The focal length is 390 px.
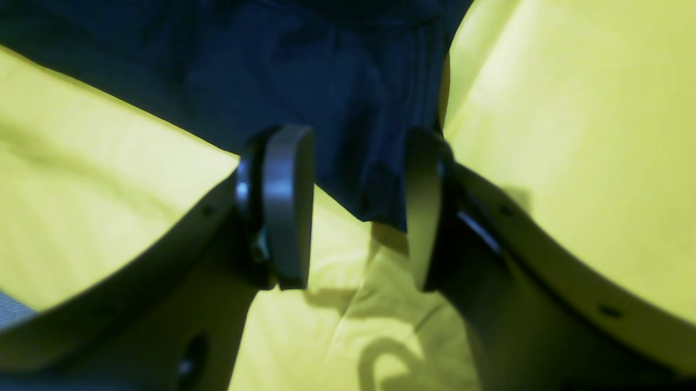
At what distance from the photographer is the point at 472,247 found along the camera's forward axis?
8.2 cm

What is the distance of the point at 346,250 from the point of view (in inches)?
9.84

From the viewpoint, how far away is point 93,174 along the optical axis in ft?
0.850

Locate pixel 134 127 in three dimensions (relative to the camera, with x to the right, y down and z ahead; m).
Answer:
(-0.139, -0.044, 0.252)

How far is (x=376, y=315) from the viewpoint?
0.854 feet

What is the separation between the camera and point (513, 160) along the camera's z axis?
0.758 feet

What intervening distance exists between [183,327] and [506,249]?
2.31 inches

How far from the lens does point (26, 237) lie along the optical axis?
27.3 cm

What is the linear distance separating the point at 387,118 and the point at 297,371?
0.183m

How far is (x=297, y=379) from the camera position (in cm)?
27.6

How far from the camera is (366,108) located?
0.232 metres

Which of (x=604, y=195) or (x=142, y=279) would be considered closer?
(x=142, y=279)

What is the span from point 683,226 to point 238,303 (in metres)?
0.263

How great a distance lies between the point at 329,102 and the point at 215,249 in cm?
17.2

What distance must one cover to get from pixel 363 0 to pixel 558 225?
18.0cm

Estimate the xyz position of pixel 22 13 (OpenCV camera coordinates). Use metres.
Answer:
(-0.207, -0.116, 0.240)

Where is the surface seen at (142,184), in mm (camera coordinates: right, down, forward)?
(-136, -8, 258)

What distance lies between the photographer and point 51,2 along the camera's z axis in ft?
0.781

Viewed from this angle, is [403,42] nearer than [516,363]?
No

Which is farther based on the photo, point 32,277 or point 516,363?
point 32,277

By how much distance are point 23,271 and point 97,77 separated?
0.490ft
